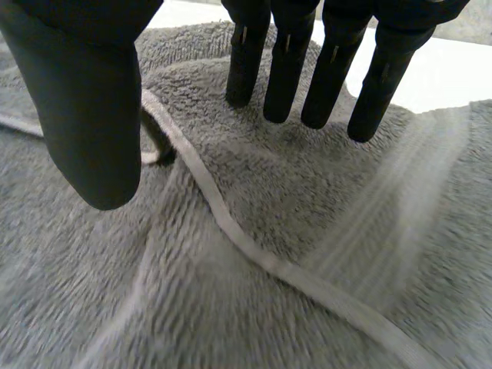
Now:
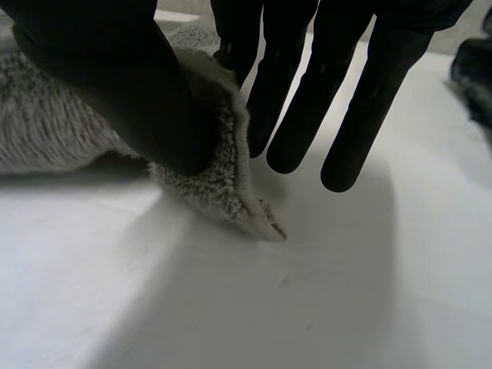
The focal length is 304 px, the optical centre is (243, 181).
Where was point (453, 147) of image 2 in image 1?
out of view
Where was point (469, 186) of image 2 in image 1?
out of view
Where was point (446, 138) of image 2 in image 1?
out of view
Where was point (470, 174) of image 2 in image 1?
out of view
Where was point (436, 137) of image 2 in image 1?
out of view
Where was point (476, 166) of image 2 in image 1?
out of view
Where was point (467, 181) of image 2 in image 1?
out of view
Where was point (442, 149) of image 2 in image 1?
out of view
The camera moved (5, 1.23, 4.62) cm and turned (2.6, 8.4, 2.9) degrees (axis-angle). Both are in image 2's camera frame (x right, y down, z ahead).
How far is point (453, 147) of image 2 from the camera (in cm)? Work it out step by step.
In image 1: out of view, so can't triangulate
Depth ~ 19.3 cm
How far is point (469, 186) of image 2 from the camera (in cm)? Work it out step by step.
In image 1: out of view, so can't triangulate
Depth ~ 15.7 cm
